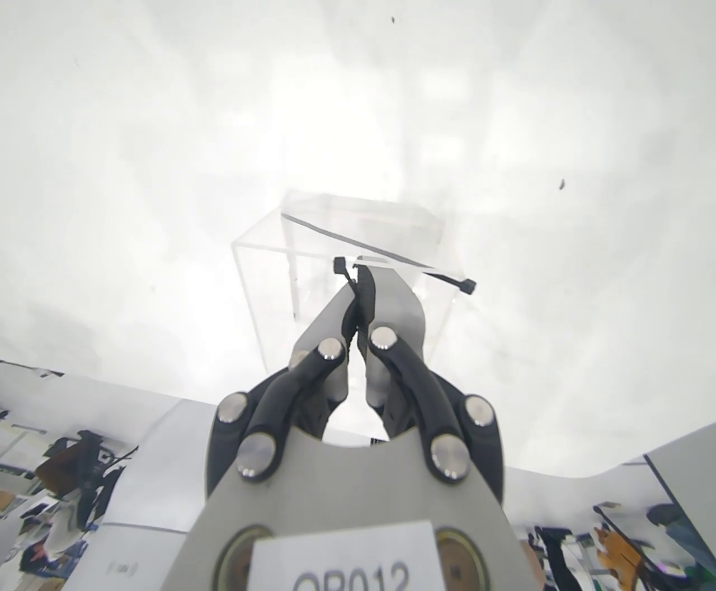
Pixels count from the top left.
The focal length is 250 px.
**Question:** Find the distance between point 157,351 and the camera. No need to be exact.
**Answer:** About 244mm

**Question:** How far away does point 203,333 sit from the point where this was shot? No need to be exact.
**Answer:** About 215mm

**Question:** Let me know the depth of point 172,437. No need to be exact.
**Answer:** About 434mm

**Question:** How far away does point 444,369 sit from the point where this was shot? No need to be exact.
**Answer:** About 192mm

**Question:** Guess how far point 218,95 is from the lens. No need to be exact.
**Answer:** About 104mm

